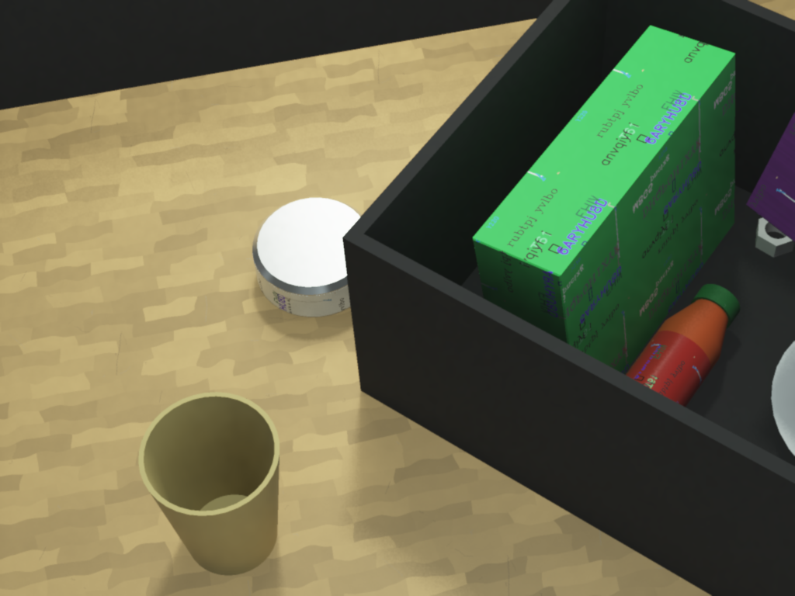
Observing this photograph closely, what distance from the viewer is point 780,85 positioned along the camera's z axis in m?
1.065

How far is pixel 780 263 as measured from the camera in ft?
3.690

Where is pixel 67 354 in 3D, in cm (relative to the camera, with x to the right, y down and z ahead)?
(-22.8, 3.9, 111.2)

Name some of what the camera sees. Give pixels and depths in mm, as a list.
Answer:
- cup (216,473): 1019 mm
- can (305,256): 1107 mm

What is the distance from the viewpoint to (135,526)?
103.2 centimetres

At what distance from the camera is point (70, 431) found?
1076 millimetres

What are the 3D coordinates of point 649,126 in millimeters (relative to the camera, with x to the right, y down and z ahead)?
(154, -105, 986)

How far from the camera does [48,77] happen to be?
1448 millimetres

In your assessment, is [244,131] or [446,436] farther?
[244,131]

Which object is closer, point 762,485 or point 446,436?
point 762,485

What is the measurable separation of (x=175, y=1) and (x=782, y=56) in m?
0.579

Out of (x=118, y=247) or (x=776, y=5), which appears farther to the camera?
(x=776, y=5)

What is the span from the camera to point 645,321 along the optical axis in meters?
1.065

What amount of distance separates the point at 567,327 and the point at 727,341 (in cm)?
17.9

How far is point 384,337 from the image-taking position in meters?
1.005

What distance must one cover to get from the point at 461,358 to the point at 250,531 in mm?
163

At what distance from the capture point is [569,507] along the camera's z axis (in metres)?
1.018

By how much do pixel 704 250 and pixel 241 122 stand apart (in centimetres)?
36.5
